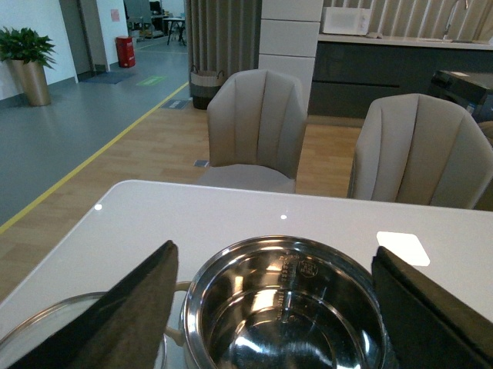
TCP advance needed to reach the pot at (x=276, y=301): 8.7in
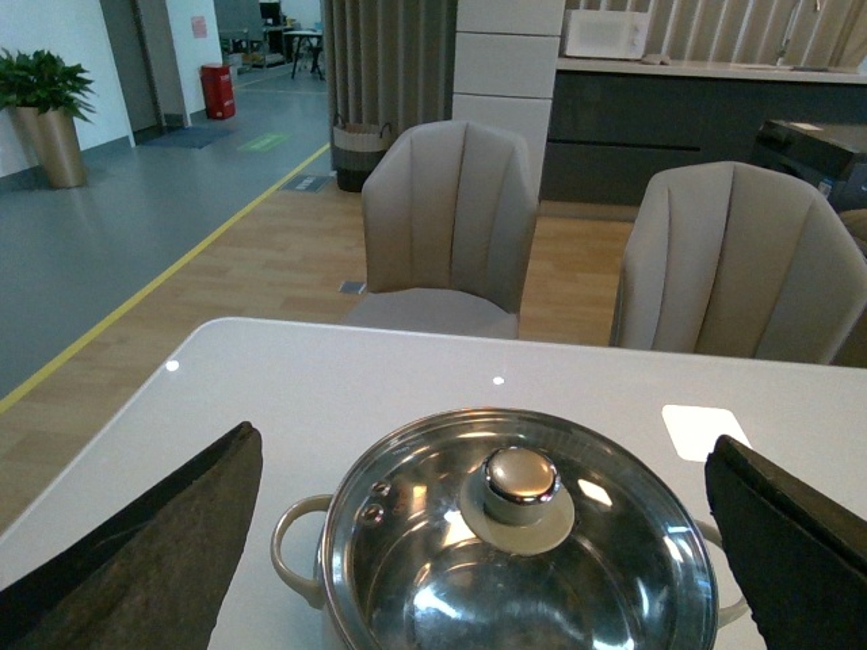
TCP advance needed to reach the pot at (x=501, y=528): 5.2in
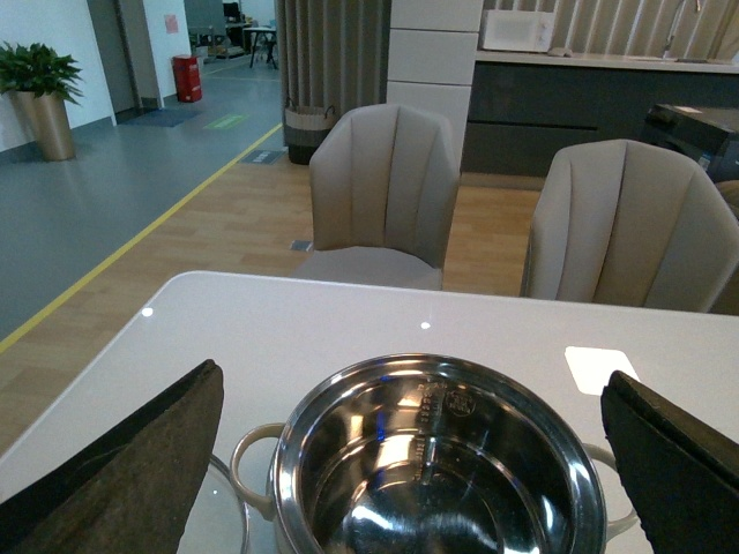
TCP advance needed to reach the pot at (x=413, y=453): 8.7in
